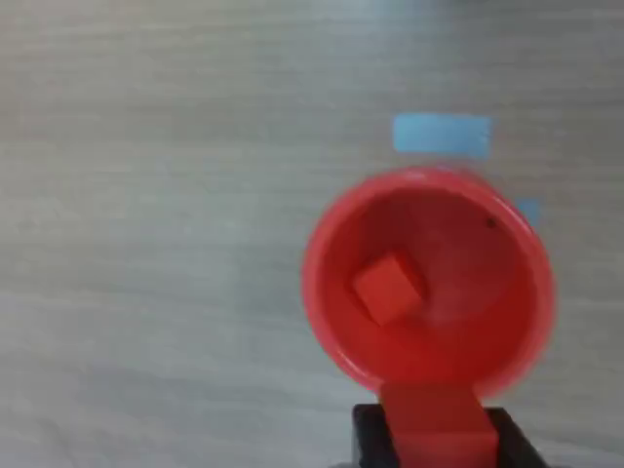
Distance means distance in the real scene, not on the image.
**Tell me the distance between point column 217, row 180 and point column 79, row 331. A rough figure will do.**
14 cm.

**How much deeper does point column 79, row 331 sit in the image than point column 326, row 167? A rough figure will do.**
7 cm.

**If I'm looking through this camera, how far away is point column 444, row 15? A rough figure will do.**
27 cm.

